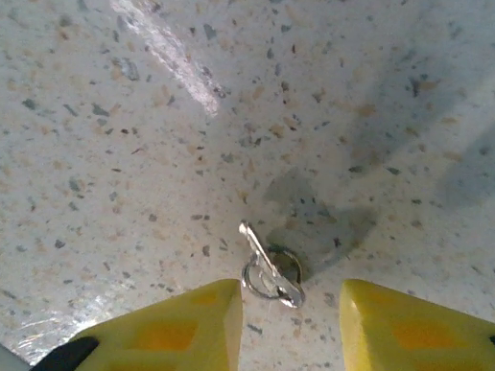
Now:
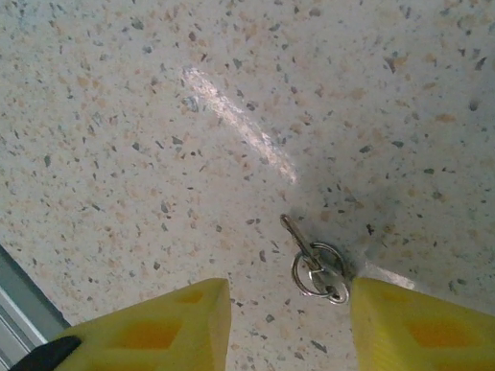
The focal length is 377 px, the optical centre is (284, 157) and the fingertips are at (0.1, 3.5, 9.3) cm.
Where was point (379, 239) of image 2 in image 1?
[344, 251]
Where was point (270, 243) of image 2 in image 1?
[217, 239]
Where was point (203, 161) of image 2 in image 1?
[140, 143]
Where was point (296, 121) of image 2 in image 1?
[279, 123]
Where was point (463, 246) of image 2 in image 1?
[424, 267]
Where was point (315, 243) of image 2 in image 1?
[273, 247]
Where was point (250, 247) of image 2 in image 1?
[192, 241]
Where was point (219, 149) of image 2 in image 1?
[165, 133]
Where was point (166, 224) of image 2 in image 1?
[76, 204]
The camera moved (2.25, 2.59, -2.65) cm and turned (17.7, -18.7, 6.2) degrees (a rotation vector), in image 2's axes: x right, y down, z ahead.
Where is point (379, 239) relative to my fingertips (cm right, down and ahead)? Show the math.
In image 1: (344, 251)
Lens distortion: small
With the camera's turn undone = (344, 251) rotated by (-17.7, 18.7, -6.2) degrees = (525, 397)
Parallax in y = 397 - 239 = 158 px
Pixels from centre = 397 - 157 = 240 px
Depth = (focal length · move down - pixels from centre · move ahead) / parallax = (377 · 2.59 - 240 · (-2.65)) / 158 = (976.43 - (-636)) / 158 = 1612.43 / 158 = 10.2 cm
Right of the camera = (x - centre x) · depth / focal length = (379 - 284) · 10.2 / 377 = 2.6 cm
Down from the camera = (y - centre y) · depth / focal length = (239 - 157) · 10.2 / 377 = 2.2 cm
From the fingertips = (right, down, depth) - fingertips = (2.6, 2.2, 10.2) - (0.1, 3.5, 9.3) = (2.5, -1.3, 0.9) cm
Between the fingers? maybe
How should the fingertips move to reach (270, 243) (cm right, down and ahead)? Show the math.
In image 1: (217, 239)
Lens distortion: small
With the camera's turn undone = (217, 239) rotated by (-17.7, 18.7, -6.2) degrees = (359, 376)
Parallax in y = 376 - 243 = 133 px
Pixels from centre = 376 - 157 = 219 px
Depth = (focal length · move down - pixels from centre · move ahead) / parallax = (377 · 2.59 - 219 · (-2.65)) / 133 = (976.43 - (-580.35)) / 133 = 1556.78 / 133 = 11.7 cm
Right of the camera = (x - centre x) · depth / focal length = (270 - 284) · 11.7 / 377 = -0.4 cm
Down from the camera = (y - centre y) · depth / focal length = (243 - 157) · 11.7 / 377 = 2.7 cm
From the fingertips = (right, down, depth) - fingertips = (-0.4, 2.7, 11.7) - (0.1, 3.5, 9.3) = (-0.5, -0.8, 2.4) cm
Between the fingers? no
